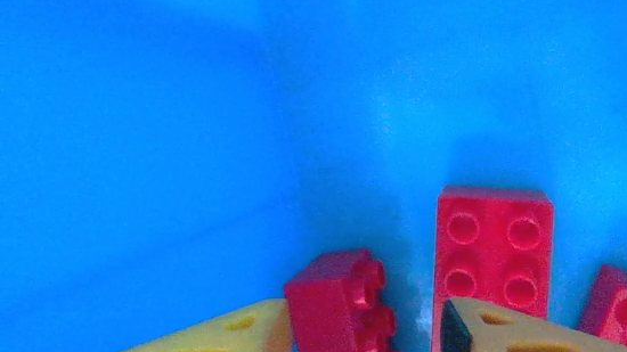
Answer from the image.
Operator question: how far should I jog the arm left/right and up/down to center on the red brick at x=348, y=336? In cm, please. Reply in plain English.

0.5 cm to the left and 3.2 cm down.

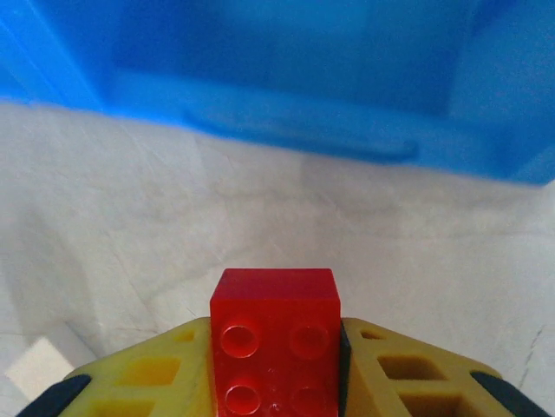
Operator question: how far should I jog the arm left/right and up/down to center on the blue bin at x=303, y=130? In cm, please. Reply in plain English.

0.8 cm to the right and 4.8 cm up.

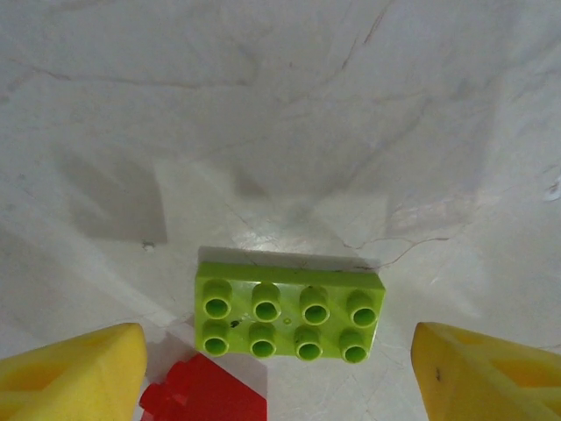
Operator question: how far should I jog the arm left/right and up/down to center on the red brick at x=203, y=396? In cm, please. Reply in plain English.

2.6 cm to the left and 4.1 cm down.

